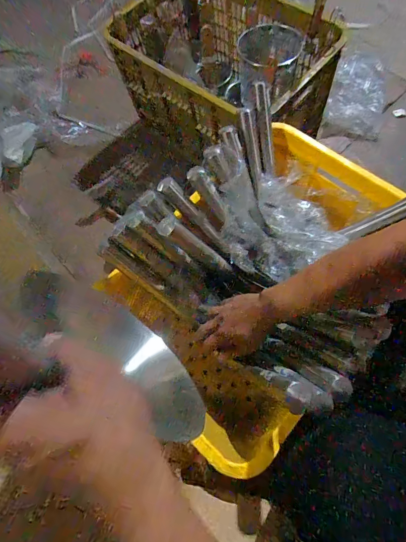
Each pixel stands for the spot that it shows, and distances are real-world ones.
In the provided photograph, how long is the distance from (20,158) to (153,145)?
440 millimetres

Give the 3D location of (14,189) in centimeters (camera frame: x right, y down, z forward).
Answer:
(-60.5, -26.6, 106.4)

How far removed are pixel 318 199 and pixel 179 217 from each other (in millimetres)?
279

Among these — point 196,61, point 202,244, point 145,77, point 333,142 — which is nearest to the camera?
point 202,244

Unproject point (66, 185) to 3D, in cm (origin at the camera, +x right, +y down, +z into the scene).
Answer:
(-46.6, -29.6, 111.4)

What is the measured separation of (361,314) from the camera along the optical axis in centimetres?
44.1

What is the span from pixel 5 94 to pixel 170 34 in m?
0.65

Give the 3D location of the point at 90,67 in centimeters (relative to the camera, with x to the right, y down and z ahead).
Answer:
(-40.0, -71.9, 110.8)

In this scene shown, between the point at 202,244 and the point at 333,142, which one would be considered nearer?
the point at 202,244

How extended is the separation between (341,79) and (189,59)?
558 millimetres

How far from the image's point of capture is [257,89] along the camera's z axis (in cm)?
53.3

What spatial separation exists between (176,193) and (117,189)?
0.52 m

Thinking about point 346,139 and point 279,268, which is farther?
point 346,139

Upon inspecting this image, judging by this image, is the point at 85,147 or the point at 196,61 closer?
the point at 196,61

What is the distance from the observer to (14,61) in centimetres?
103.9

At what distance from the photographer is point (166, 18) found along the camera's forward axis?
0.79 m

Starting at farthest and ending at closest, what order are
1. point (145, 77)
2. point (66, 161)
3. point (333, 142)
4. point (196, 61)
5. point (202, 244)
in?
point (66, 161) → point (333, 142) → point (196, 61) → point (145, 77) → point (202, 244)

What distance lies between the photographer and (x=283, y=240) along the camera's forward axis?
621mm

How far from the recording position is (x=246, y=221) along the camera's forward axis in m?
0.60

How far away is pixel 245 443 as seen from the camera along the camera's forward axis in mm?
458

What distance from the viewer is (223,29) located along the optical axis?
0.93 meters

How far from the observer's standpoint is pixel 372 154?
103.1cm

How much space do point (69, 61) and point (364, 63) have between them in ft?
3.43
